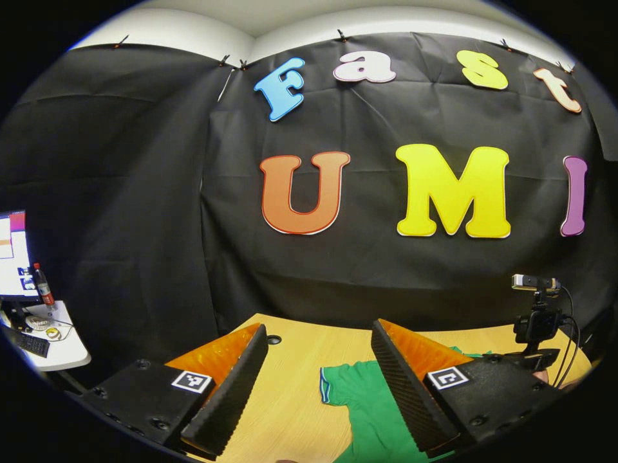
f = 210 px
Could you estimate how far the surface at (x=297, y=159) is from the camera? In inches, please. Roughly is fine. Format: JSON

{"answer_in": 23}

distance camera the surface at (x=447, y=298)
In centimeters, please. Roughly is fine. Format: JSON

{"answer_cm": 46}

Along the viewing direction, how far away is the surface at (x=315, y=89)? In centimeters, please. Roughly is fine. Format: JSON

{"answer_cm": 54}

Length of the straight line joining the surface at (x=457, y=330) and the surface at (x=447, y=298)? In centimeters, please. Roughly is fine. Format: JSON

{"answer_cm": 13}

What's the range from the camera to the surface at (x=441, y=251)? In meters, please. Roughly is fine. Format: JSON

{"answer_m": 0.46}

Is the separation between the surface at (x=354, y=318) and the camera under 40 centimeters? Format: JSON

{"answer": false}

